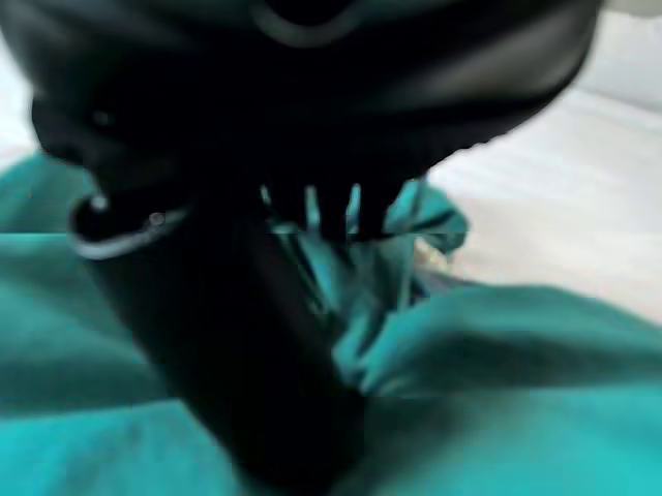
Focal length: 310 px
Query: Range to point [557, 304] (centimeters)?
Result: Approx. 12 centimeters
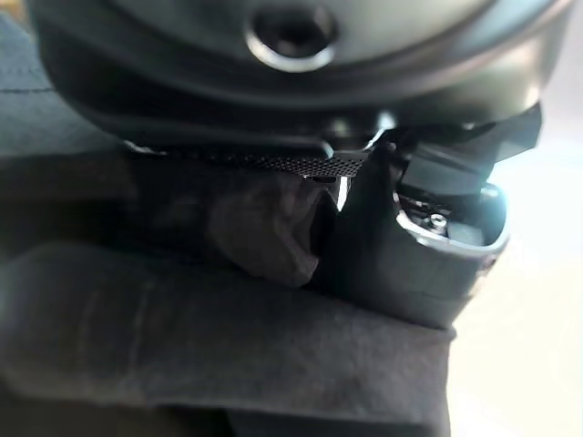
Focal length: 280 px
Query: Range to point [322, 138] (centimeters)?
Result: Approx. 6 centimeters
